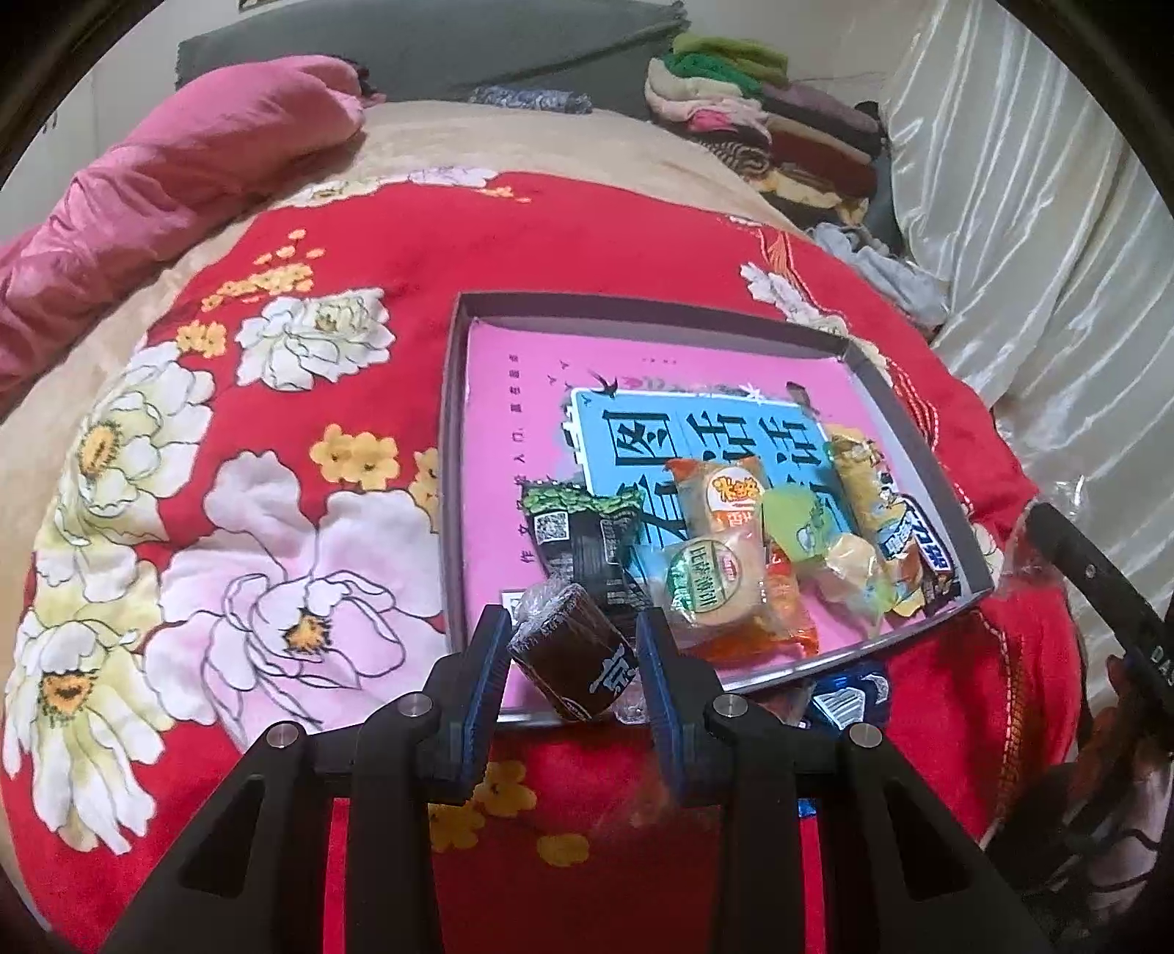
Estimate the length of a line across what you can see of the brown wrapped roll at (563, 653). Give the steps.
True size ≈ 2.7 cm
Opposite edges: (531, 680), (607, 618)
Apparent size = √((607 - 531)² + (680 - 618)²) = 98 px
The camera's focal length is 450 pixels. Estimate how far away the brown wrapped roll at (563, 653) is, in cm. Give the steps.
Depth = focal length · true size / apparent size = 450 · 2.7 / 98 = 12.4 cm
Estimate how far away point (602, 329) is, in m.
0.274
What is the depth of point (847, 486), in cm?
22.2
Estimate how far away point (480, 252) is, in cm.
32.9
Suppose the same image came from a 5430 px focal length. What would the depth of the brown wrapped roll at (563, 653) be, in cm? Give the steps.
Depth = focal length · true size / apparent size = 5430 · 2.7 / 98 = 149.6 cm
